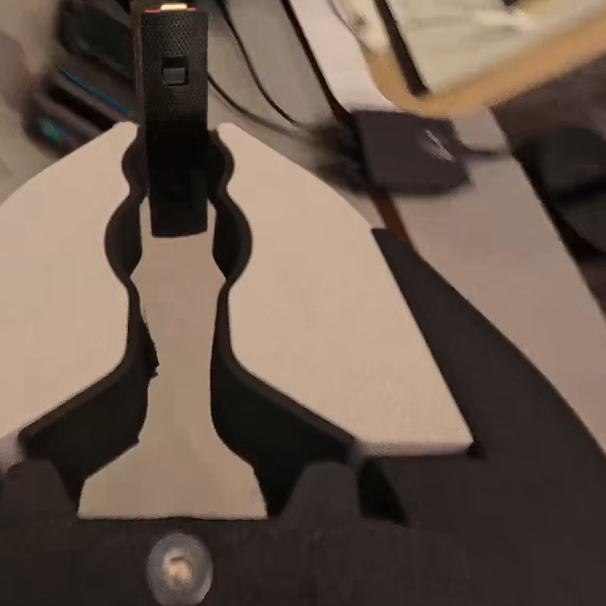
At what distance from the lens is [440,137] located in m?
0.485

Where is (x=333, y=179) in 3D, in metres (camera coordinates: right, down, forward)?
(0.022, -0.102, 0.454)

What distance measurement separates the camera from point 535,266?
0.541 m

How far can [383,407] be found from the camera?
7.5 centimetres

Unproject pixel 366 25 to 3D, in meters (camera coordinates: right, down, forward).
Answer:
(0.042, -0.181, 0.353)

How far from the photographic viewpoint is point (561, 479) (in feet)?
0.240

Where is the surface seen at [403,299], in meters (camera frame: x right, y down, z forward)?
(0.013, -0.002, 0.088)

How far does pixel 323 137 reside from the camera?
1.445 ft

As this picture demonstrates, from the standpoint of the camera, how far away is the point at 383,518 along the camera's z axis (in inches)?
2.80

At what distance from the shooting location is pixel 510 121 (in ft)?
5.466

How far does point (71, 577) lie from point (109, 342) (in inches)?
1.13

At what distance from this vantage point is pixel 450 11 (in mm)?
342

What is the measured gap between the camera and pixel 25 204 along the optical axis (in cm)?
9.1
